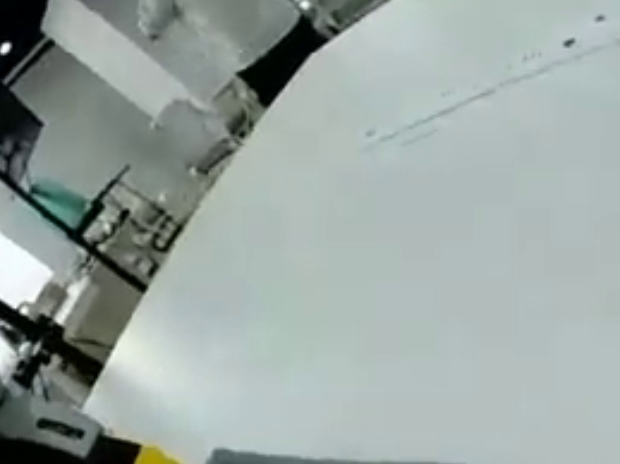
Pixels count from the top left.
What depth would a depth sensor at the camera report for pixel (566,302)? Measure in inches. Format: JSON

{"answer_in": 7.1}

Going by depth from the camera, is pixel (111,82) the nearer one relative to pixel (58,314)? Format: JSON

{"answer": false}

Of pixel (424,407) and pixel (302,209), which is a longer way from the camera? Format: JSON

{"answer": "pixel (302,209)"}

